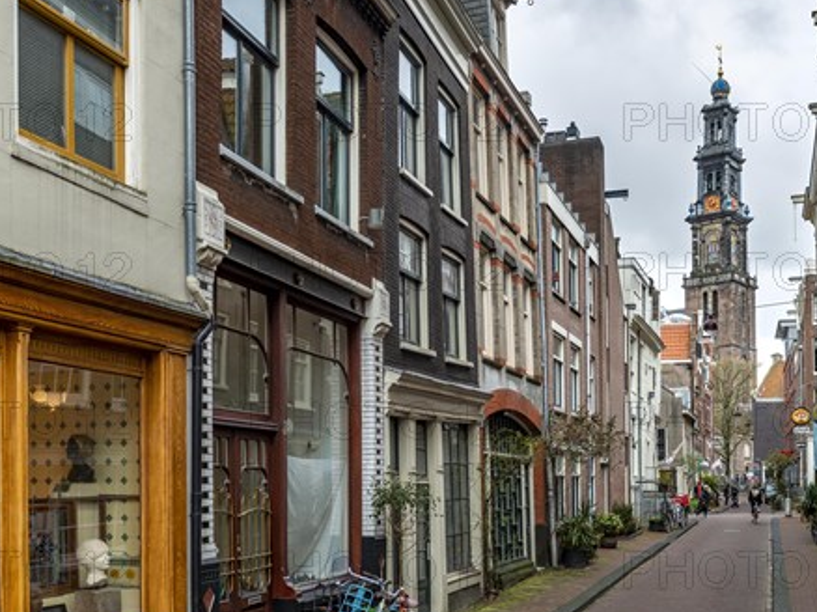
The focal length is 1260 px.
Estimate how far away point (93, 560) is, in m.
9.242
